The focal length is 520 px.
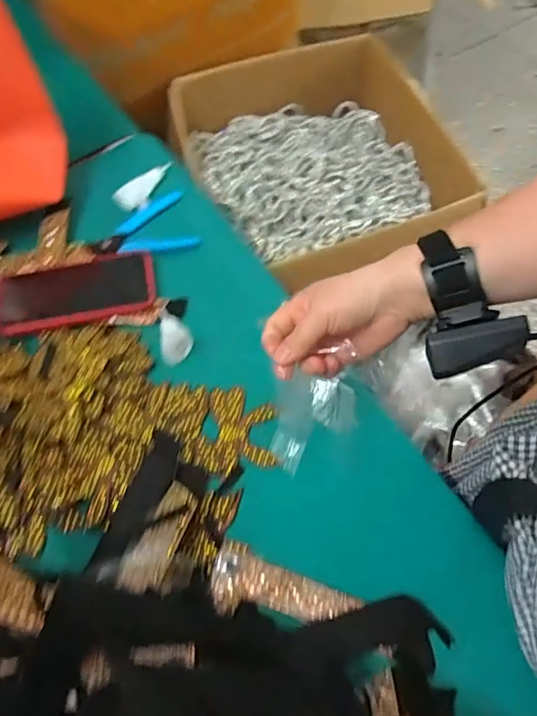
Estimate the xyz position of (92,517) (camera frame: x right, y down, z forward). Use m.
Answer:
(-0.154, 0.140, 0.459)

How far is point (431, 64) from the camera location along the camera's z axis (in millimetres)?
1626

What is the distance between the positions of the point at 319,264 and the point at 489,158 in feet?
3.532

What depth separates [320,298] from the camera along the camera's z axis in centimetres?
39.0

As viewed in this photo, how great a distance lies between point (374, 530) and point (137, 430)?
0.772ft

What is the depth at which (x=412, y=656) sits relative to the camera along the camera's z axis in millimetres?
402

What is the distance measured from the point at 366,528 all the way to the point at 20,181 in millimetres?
503

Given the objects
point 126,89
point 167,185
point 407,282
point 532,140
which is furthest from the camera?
point 532,140

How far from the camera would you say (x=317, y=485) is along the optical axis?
0.485 m

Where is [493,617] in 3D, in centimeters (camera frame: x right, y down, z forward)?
(18.1, 20.9, 42.4)

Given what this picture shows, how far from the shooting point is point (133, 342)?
0.540m

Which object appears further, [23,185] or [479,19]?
[479,19]

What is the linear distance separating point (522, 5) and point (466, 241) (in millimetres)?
1836

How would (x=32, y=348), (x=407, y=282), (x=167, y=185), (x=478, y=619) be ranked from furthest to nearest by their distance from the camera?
1. (x=167, y=185)
2. (x=32, y=348)
3. (x=478, y=619)
4. (x=407, y=282)

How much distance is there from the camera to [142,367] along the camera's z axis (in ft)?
1.731

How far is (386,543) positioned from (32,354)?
1.285ft

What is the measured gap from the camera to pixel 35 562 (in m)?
0.444

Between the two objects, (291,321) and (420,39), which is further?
(420,39)

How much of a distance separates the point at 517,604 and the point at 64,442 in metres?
0.392

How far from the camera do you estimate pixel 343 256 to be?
27.83 inches

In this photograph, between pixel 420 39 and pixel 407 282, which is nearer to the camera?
pixel 407 282

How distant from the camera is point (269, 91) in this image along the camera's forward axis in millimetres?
928

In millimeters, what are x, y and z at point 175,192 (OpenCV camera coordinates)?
(-113, -201, 635)
